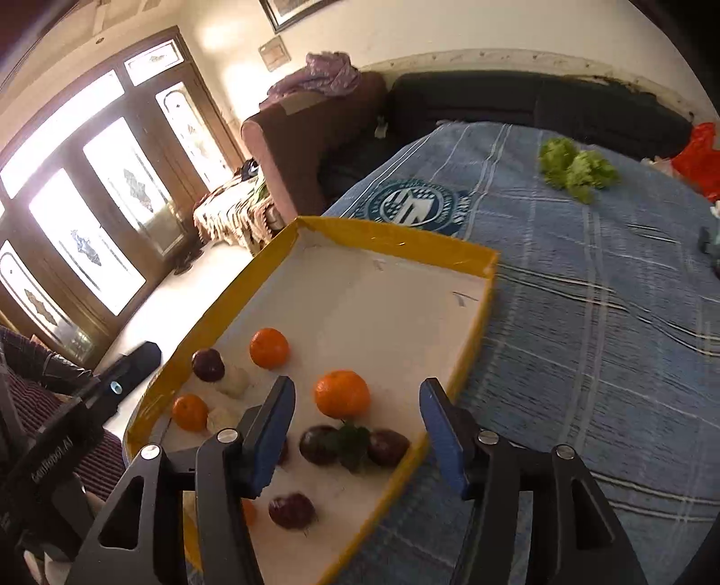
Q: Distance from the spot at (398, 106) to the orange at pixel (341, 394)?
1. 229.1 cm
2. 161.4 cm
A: 2
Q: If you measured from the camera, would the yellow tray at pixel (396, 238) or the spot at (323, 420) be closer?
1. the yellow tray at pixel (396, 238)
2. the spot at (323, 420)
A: 2
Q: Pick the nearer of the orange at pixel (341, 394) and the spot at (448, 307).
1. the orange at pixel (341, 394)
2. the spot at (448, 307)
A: 1
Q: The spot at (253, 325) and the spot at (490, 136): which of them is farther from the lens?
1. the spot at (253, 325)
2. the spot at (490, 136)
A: 2
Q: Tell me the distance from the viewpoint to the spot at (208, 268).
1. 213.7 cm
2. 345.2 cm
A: 1
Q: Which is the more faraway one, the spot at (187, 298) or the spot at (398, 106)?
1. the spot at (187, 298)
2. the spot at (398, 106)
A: 1
